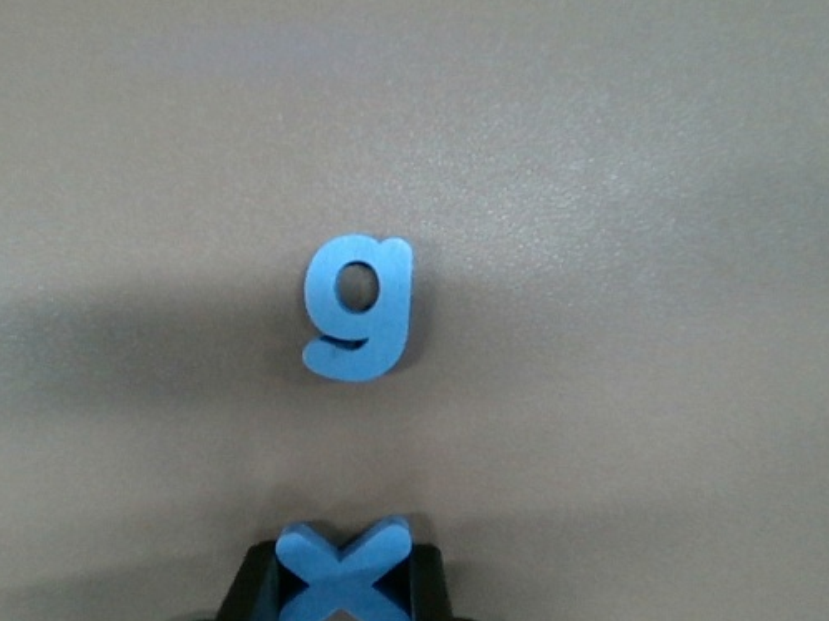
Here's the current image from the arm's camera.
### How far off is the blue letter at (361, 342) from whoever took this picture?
14.4 cm

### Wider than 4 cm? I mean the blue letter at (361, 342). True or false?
False

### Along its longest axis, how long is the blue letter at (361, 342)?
3.2 cm

